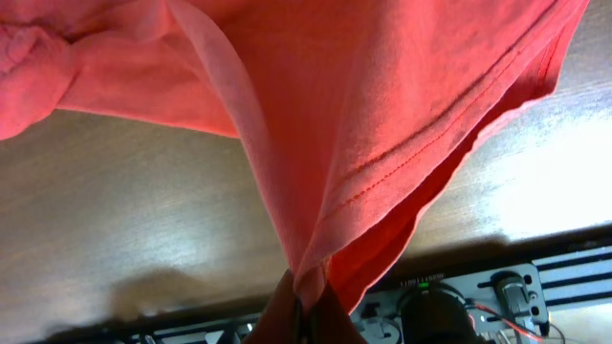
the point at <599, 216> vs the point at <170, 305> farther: The point at <170, 305>.
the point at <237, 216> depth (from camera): 358 mm.
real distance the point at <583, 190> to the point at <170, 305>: 486 mm.
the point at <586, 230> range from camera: 289 mm.
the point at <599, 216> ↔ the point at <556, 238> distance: 39 mm.
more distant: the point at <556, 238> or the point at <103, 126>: The point at <103, 126>.
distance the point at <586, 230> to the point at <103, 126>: 516 mm.
